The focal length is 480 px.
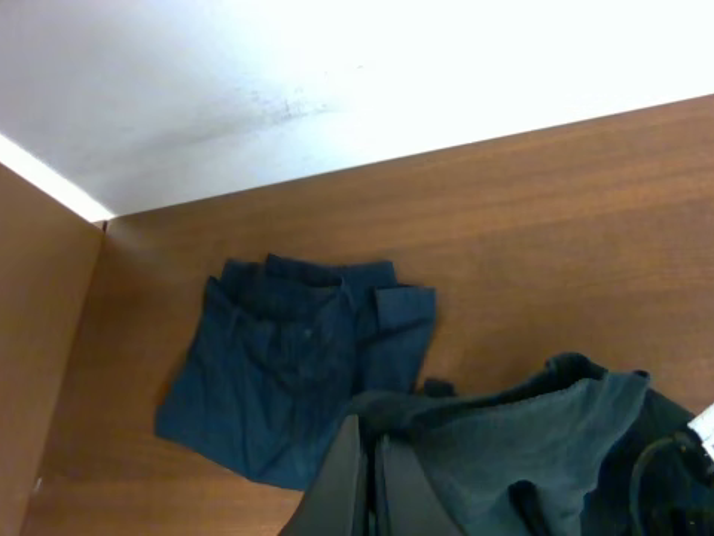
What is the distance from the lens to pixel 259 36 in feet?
1.74

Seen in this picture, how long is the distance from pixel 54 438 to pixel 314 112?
0.57m

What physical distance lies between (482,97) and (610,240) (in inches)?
9.23

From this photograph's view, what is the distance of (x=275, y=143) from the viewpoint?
68.4 cm

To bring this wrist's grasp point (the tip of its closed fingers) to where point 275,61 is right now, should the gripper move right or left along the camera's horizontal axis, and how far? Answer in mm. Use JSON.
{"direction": "left", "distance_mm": 96}

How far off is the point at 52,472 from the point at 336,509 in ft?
2.49

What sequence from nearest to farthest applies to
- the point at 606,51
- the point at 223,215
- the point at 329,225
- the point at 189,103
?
the point at 606,51 < the point at 189,103 < the point at 329,225 < the point at 223,215

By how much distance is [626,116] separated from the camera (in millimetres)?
610

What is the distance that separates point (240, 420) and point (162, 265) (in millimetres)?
316

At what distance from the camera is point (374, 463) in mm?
74

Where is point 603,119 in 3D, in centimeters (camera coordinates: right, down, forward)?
(32.4, -19.5, 61.9)

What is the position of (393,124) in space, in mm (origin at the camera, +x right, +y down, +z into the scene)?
(49, -193, 648)

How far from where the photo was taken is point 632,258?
53.0cm

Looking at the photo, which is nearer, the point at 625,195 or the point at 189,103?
the point at 625,195

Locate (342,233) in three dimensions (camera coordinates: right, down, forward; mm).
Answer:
(-19, -49, 676)

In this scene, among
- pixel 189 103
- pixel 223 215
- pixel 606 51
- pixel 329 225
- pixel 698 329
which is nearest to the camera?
pixel 698 329

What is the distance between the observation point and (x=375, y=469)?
0.239 feet

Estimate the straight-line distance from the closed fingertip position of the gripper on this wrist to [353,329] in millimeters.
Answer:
455

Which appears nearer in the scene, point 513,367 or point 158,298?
point 513,367

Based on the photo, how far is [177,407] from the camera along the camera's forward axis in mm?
591

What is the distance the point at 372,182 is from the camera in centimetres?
69.9

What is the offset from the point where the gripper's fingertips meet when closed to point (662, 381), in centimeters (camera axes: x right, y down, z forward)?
(30.3, 8.0, 37.2)

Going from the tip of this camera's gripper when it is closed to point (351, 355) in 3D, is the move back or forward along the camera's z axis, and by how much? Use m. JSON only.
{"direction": "forward", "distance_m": 0.441}

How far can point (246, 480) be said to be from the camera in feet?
1.85

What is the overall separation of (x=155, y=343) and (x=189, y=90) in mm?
348

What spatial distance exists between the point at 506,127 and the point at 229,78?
1.188 ft
